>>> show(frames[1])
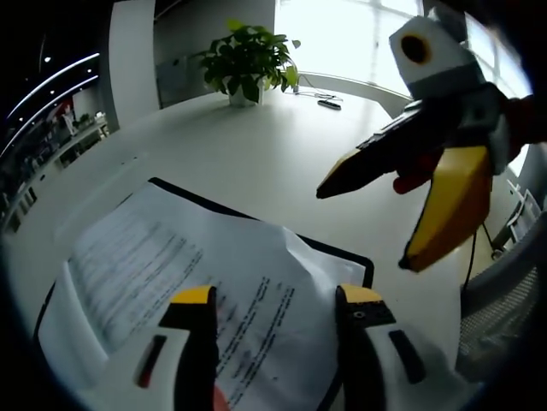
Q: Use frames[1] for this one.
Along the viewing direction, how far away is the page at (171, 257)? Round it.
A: around 14 cm
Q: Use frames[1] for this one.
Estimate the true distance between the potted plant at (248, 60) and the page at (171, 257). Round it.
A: around 60 cm
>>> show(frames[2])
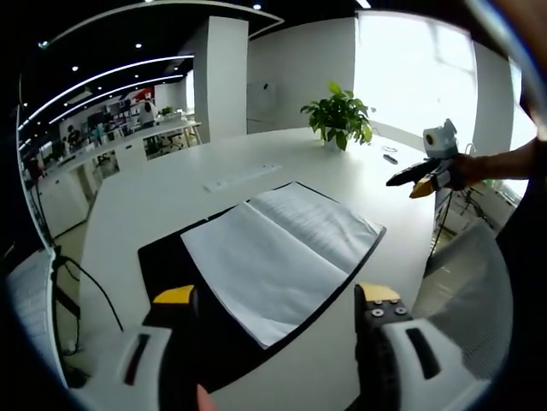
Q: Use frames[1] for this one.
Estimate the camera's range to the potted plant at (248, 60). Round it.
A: around 44 cm
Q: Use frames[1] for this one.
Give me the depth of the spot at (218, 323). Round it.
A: around 10 cm
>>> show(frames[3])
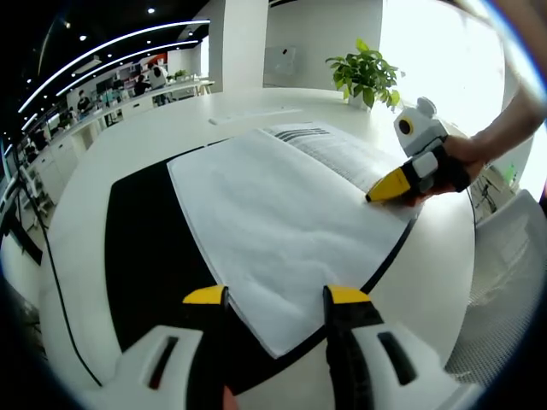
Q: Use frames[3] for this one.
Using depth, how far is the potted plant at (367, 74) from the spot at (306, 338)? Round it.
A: around 92 cm
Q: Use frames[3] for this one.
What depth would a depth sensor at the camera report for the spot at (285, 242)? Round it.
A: around 15 cm
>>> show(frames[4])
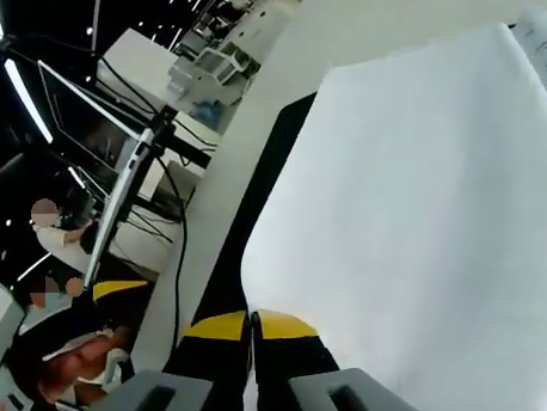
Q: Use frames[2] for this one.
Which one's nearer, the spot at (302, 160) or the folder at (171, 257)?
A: the folder at (171, 257)
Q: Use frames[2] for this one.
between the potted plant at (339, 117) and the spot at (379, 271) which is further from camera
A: the potted plant at (339, 117)
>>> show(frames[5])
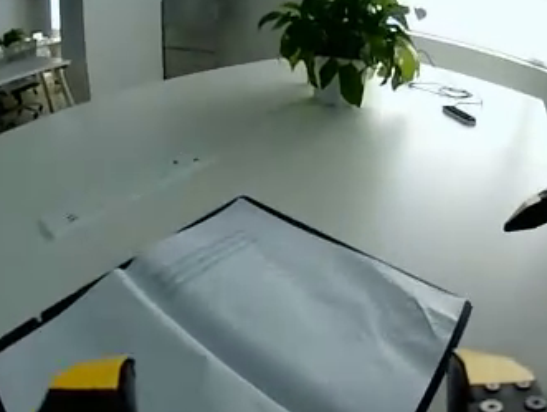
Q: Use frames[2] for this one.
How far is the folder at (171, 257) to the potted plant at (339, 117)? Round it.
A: around 90 cm
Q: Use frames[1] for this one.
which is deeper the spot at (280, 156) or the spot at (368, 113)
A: the spot at (368, 113)
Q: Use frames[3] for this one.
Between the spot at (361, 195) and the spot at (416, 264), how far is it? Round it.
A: around 11 cm
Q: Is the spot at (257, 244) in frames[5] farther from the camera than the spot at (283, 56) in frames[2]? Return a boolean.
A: false
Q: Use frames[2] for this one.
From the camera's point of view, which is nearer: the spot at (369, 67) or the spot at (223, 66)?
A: the spot at (369, 67)
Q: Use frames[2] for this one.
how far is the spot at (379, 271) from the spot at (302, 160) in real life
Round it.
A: around 58 cm
